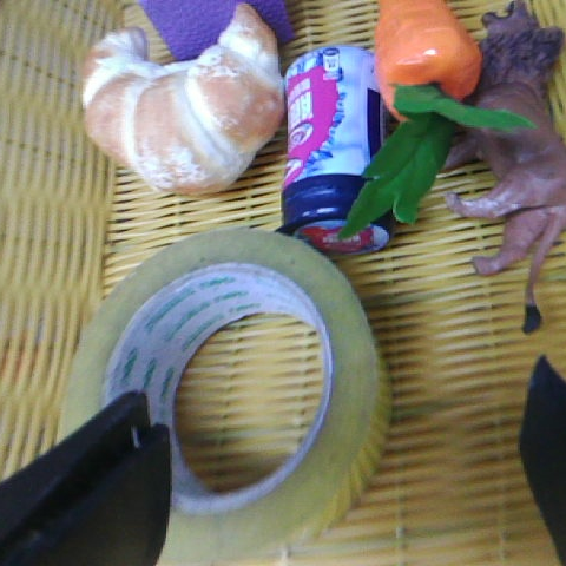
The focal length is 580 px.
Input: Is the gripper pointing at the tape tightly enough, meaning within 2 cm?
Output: No
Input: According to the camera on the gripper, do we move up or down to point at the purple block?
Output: Up
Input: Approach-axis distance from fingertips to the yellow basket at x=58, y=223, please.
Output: 16.9 cm
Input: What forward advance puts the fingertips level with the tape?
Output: 10.9 cm
